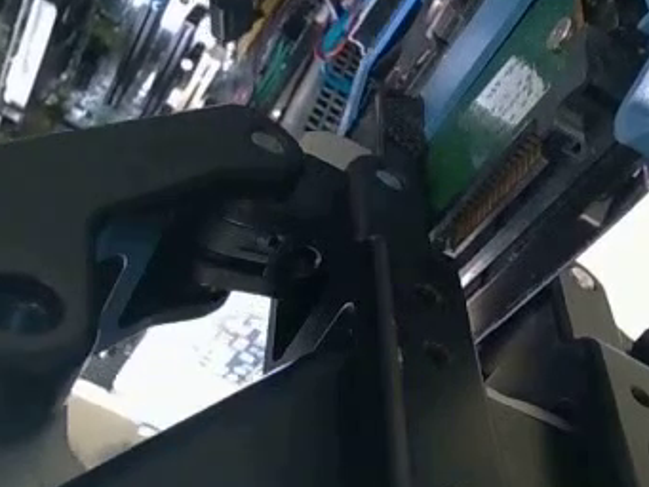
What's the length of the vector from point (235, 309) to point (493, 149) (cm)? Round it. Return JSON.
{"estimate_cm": 25}
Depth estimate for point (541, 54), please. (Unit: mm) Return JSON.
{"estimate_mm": 110}
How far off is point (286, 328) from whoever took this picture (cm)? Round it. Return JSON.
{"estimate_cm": 11}
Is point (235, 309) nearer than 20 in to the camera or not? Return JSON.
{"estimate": true}
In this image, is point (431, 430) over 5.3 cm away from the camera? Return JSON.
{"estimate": true}
